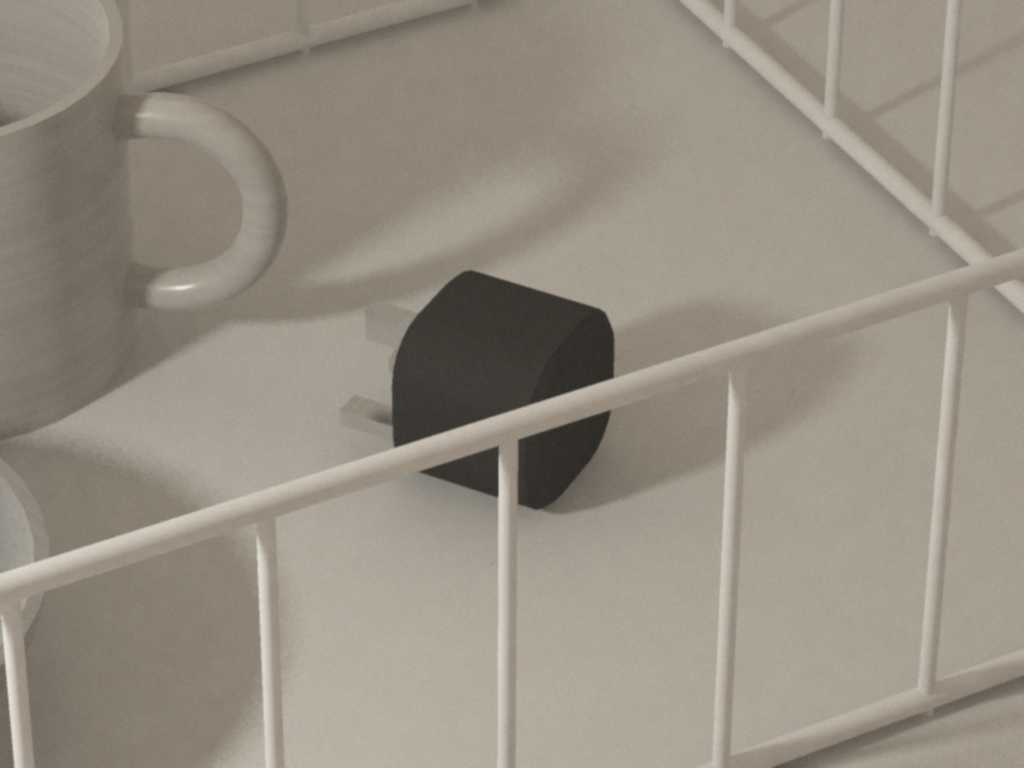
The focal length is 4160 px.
How far from the camera would you say the surface at (762, 123) is? Answer in cm. Format: JSON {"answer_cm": 101.4}
Depth reading at the plug at (488, 374)? Answer in cm. Format: JSON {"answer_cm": 87.0}
How far are the surface at (357, 462) and the plug at (488, 374) from each other? Answer in cm. Format: JSON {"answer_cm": 14.6}
Tell me how far it is between the surface at (992, 670) and the surface at (547, 310). Answer in cm. Format: JSON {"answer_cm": 12.3}
Pick the nearer of the surface at (212, 189) and the surface at (992, 670). Format: JSON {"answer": "surface at (992, 670)"}
Measure the straight-line distance from the surface at (965, 519) to the surface at (106, 282). Answer in cm. Format: JSON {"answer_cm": 19.4}
